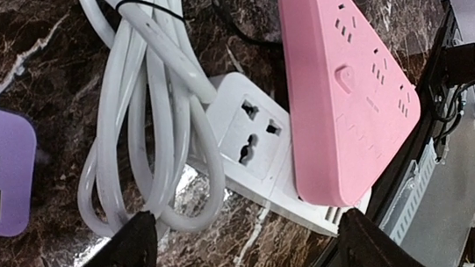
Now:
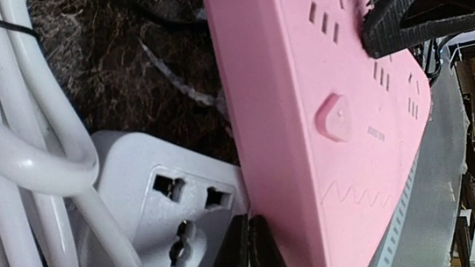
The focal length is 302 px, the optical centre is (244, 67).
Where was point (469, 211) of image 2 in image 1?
[472, 264]
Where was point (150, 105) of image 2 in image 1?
hidden
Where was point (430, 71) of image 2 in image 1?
[450, 120]
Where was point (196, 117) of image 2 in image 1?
hidden
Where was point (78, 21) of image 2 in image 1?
[190, 26]
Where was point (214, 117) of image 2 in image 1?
hidden
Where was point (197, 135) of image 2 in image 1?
hidden
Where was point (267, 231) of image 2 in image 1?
on the gripper
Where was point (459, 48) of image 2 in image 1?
out of view
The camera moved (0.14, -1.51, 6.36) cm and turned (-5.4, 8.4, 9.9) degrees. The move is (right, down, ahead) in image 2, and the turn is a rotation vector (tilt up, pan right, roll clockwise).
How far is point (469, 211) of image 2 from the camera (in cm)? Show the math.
In image 1: (472, 264)
Lens distortion: too large to triangulate
Depth ≈ 55.7 cm
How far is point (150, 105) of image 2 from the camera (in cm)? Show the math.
In image 1: hidden, so can't triangulate
Depth ≈ 11.6 cm
